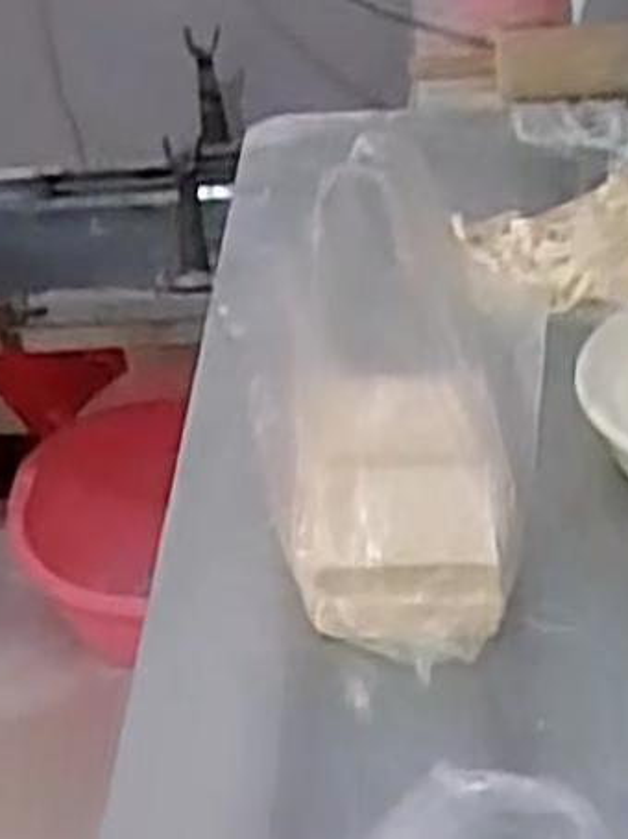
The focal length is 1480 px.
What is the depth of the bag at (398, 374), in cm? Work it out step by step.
Edges: (412, 142), (330, 637)
Physical span ~ 25.9 cm
Apparent span = sqrt((412 - 330)**2 + (637 - 142)**2) = 502 px
Distance = focal length * physical span / apparent span = 1480 * 25.9 / 502 = 76.4 cm
